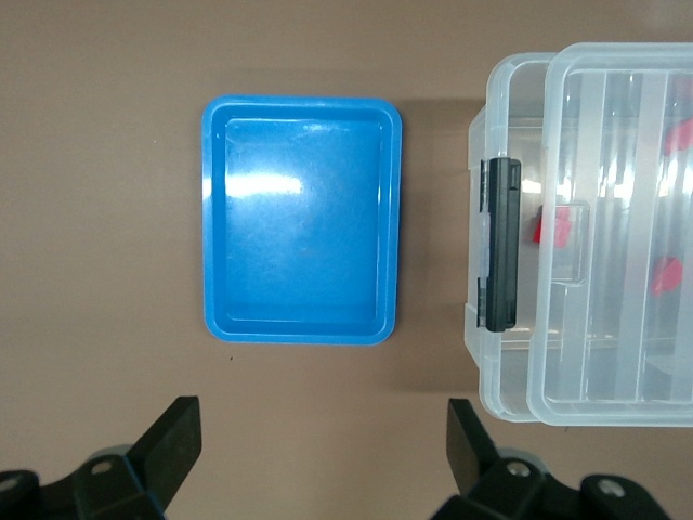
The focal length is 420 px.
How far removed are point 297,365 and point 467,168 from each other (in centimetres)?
37.8

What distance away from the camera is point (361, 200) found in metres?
0.598

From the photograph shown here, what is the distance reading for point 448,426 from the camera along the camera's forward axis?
14.7cm

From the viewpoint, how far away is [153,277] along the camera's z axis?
0.607 m

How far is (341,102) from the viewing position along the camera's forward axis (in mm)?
559

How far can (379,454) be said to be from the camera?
63.9cm

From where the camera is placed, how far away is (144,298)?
0.610m

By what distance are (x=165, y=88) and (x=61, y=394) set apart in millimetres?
476

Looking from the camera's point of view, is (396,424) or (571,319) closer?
(571,319)

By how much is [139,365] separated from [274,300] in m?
0.226

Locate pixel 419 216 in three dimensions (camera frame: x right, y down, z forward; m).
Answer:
(0.100, -0.070, 0.603)

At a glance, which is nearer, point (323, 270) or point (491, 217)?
point (491, 217)

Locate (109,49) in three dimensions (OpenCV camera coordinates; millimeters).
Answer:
(-331, -297, 574)

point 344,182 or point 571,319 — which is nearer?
point 571,319

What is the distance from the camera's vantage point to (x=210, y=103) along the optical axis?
55.9 centimetres

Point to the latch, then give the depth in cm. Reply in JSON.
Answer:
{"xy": [499, 245], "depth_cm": 43.4}

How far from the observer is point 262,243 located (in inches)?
23.70

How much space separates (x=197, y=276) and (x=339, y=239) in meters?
0.212
